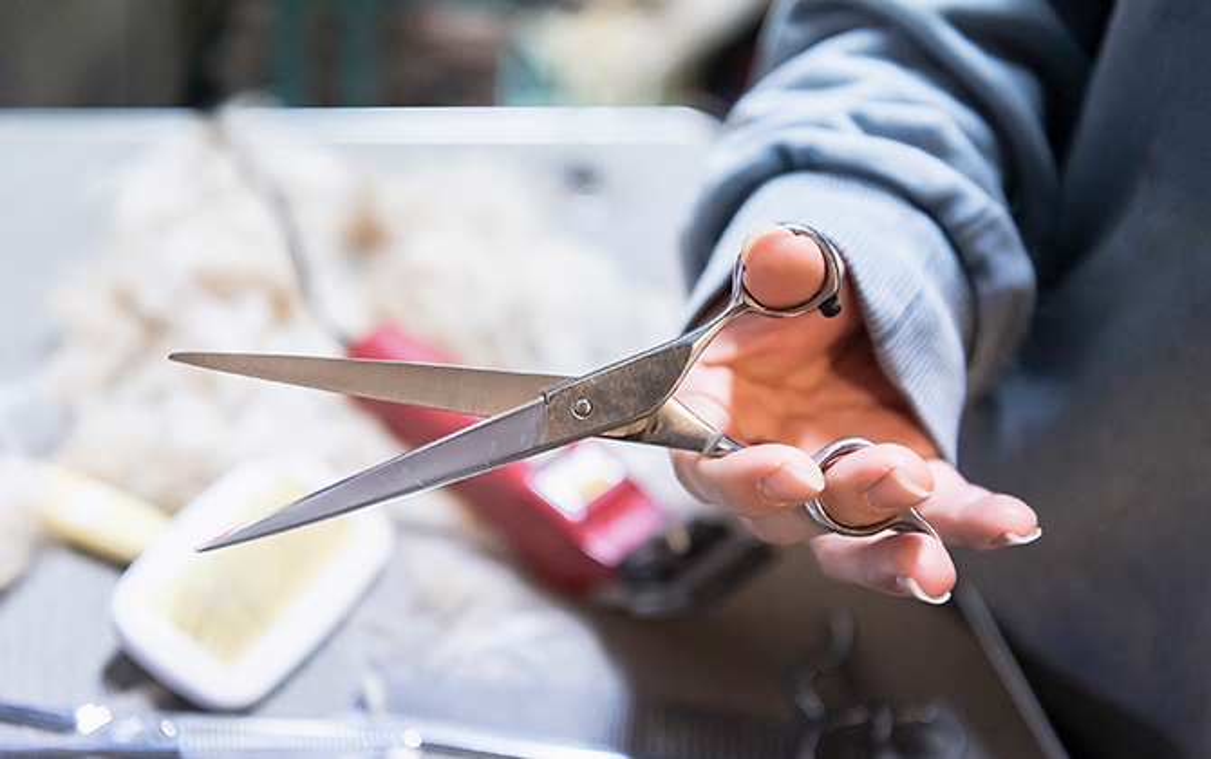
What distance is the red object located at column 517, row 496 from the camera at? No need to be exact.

43 cm

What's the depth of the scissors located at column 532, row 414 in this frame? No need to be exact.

29 cm

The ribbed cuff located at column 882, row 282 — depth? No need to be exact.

31 cm

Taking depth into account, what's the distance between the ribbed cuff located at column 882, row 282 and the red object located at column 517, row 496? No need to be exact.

18 cm

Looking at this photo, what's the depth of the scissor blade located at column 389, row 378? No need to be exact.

30 cm

